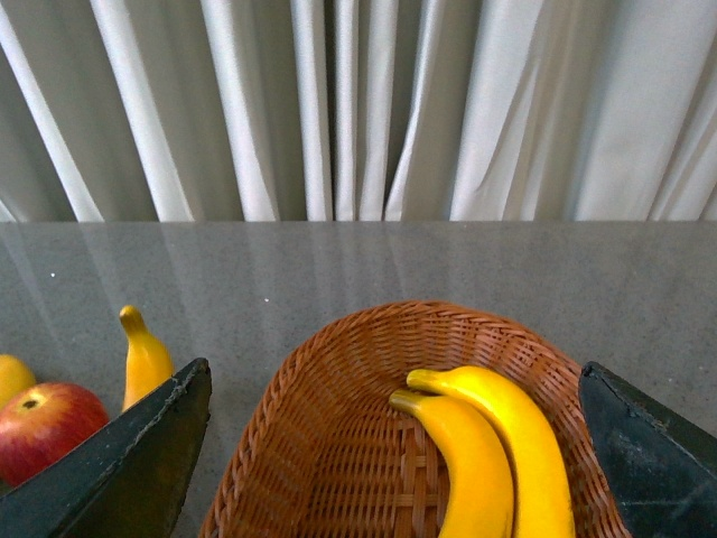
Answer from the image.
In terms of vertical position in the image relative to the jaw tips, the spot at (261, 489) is further down.
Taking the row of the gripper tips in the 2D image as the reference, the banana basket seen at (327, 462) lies below it.
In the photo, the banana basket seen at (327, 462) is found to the left of the gripper.
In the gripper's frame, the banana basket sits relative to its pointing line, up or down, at 22 cm down.
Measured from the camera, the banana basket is 33 cm away.
